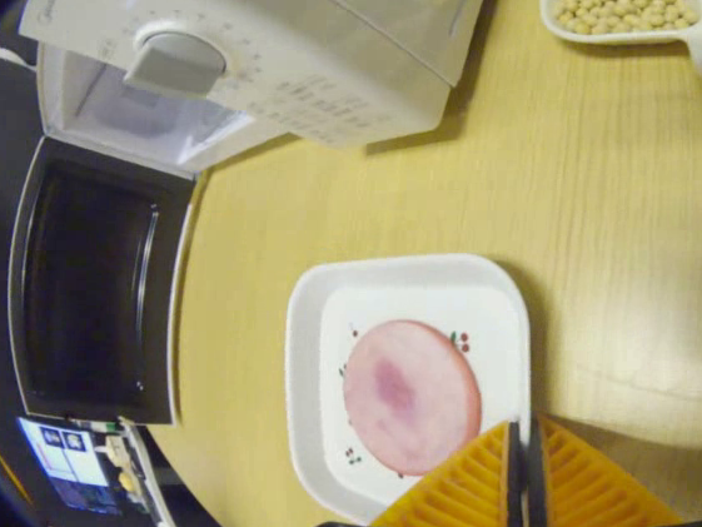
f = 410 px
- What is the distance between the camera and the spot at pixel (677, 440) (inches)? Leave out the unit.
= 3.5
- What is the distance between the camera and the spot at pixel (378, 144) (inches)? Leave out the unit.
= 9.2
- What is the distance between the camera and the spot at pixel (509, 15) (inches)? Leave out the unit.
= 7.1
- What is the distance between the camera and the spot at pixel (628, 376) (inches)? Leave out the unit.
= 4.2
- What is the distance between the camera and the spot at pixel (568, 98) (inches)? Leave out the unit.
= 5.7
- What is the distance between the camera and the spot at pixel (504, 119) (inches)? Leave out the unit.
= 6.6
